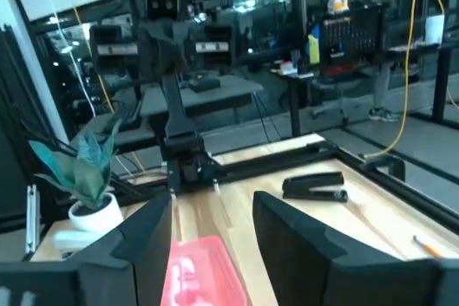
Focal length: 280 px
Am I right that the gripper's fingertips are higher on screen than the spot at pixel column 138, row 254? Yes.
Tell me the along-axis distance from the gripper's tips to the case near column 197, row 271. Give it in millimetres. About 255 millimetres, forward only.
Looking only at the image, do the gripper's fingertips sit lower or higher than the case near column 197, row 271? In the image, the gripper's fingertips appear higher than the case near column 197, row 271.
